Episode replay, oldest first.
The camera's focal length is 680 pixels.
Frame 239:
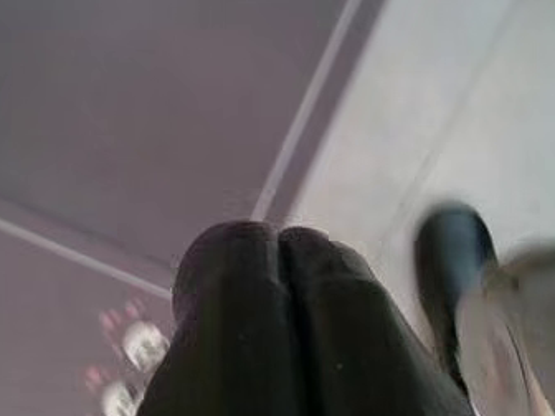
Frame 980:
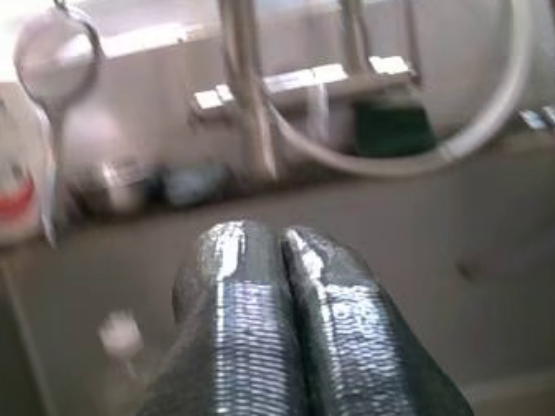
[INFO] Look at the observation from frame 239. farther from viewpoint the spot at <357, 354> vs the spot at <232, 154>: The spot at <232, 154>
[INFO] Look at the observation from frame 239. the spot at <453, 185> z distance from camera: 61.2cm
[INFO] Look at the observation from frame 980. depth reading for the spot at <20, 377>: 51.1cm
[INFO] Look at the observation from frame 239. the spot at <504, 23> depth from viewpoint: 60.1cm
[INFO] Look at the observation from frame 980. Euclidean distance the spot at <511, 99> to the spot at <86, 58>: 34.0cm
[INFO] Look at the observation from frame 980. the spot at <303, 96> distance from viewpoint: 50.9cm
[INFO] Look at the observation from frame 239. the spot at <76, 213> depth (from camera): 61.8cm
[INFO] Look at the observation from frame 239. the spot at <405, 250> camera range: 61.8cm
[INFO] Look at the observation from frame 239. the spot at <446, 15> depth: 60.2cm
